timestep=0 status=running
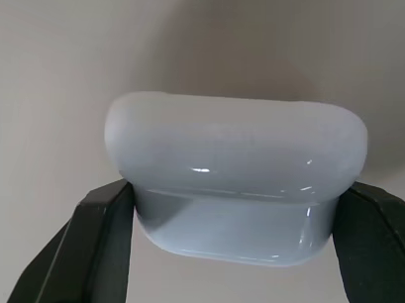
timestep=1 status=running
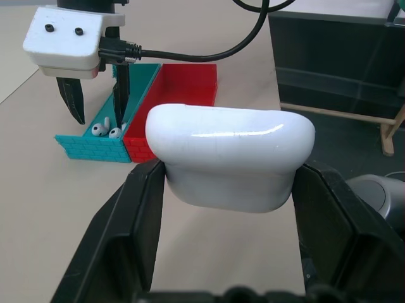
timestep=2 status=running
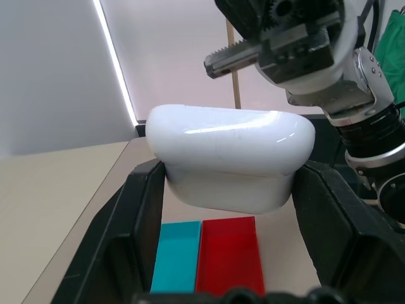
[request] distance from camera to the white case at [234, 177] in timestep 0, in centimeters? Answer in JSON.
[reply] {"value_cm": 8.0}
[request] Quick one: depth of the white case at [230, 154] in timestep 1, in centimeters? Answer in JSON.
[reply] {"value_cm": 7.8}
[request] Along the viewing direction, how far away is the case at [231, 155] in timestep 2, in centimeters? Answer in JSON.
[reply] {"value_cm": 8.1}
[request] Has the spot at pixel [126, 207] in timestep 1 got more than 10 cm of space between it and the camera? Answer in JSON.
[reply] {"value": false}
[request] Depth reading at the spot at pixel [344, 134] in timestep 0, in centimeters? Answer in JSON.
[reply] {"value_cm": 7.8}
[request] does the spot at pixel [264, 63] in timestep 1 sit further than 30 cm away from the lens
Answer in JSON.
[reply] {"value": true}
